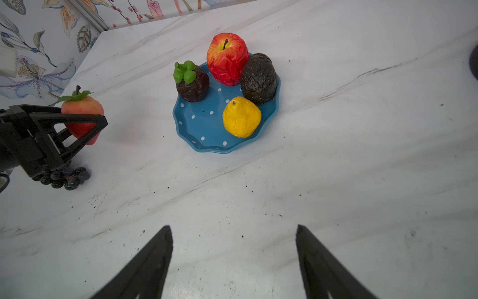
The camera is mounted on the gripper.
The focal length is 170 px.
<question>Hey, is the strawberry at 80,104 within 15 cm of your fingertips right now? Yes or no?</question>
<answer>no</answer>
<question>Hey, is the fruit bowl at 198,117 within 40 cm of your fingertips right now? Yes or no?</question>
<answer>yes</answer>
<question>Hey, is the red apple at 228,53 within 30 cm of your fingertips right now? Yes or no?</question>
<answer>yes</answer>
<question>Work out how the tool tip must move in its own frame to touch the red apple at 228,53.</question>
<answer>1.0 cm left, 8.8 cm up and 22.7 cm forward</answer>
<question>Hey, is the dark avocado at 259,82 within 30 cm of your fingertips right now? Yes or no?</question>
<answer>yes</answer>
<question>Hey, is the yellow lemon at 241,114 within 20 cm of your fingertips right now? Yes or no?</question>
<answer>yes</answer>
